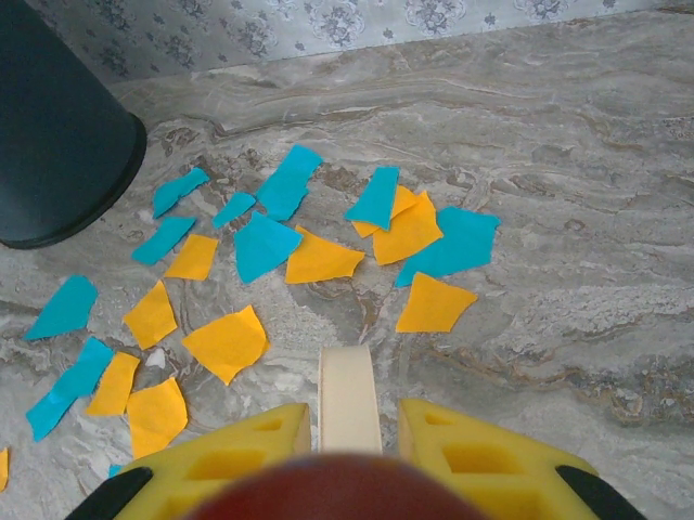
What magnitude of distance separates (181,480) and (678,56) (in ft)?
1.697

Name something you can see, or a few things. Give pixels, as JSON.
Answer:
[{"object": "cream brush", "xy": [349, 395]}]

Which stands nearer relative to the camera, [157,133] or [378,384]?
[378,384]

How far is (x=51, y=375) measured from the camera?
1.327ft

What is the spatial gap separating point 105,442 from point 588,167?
47.2cm

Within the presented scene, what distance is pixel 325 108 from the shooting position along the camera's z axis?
489mm

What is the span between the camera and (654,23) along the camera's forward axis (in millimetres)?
419

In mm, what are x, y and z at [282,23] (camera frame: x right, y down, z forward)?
(-81, -292, 517)

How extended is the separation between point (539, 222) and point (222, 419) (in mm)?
302

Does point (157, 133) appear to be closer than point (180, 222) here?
No

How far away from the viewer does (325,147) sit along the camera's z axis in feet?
1.497

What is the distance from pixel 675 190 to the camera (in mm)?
329

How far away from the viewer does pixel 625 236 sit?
1.056 feet

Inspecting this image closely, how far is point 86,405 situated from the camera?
0.377m

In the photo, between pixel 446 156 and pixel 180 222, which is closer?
pixel 446 156

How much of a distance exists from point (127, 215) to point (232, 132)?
0.157 m

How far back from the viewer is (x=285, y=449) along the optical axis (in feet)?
0.229

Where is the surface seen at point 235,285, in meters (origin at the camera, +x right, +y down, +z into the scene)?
(-0.106, 0.024, 0.399)
